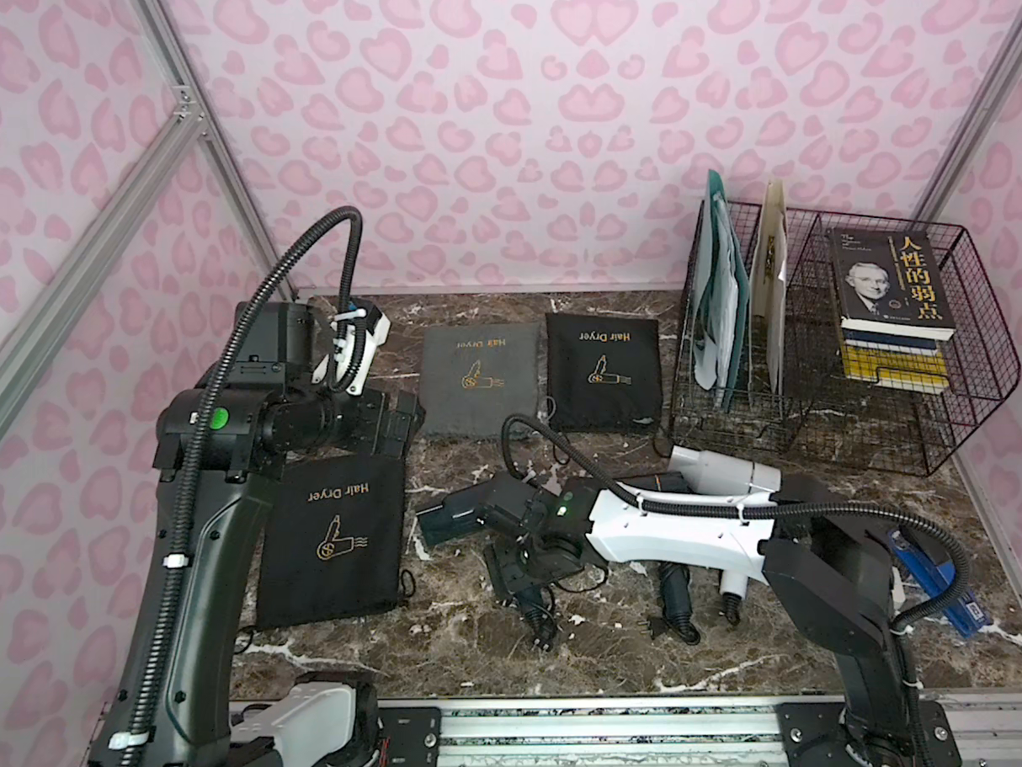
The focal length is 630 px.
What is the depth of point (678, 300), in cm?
123.2
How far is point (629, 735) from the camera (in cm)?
76.7
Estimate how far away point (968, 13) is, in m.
0.883
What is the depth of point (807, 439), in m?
1.017
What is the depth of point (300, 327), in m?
0.532
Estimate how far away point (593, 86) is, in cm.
97.1
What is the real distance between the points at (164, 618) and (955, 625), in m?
0.913
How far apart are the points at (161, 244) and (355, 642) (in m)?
0.621
